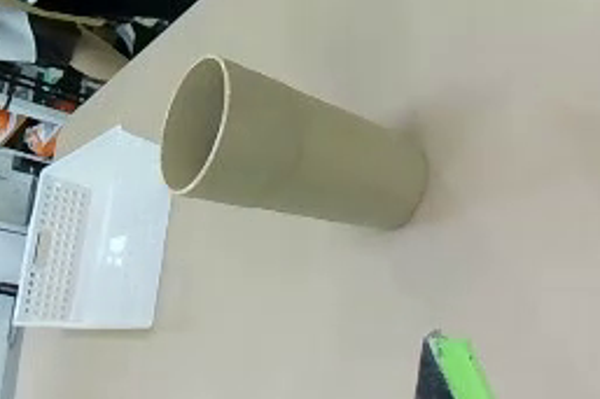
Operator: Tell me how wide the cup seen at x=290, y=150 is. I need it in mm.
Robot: 72
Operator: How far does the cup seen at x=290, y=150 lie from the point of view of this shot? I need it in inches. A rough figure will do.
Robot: 19
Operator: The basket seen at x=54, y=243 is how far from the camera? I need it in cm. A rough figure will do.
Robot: 105
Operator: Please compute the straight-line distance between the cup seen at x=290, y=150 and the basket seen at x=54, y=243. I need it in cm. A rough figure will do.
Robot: 63
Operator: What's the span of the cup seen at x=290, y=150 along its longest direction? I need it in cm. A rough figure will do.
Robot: 17
